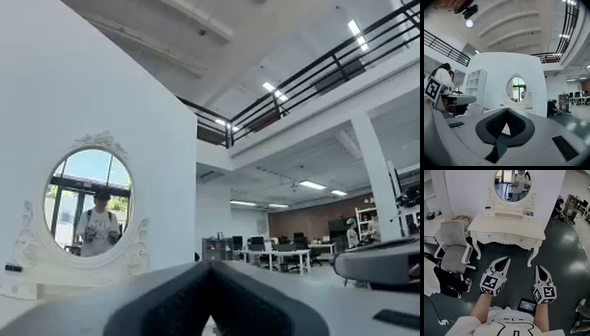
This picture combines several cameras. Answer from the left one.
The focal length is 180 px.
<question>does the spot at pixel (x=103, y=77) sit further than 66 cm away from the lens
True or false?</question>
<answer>true</answer>
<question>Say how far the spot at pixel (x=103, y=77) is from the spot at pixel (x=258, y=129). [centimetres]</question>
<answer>about 319.6 cm</answer>
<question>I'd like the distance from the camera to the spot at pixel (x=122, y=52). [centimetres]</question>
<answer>about 121.0 cm</answer>
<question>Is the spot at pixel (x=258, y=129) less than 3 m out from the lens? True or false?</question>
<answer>false</answer>
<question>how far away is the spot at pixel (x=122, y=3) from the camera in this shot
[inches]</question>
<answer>about 131.4 in</answer>
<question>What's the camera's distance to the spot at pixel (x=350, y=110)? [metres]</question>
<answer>about 2.009 m</answer>
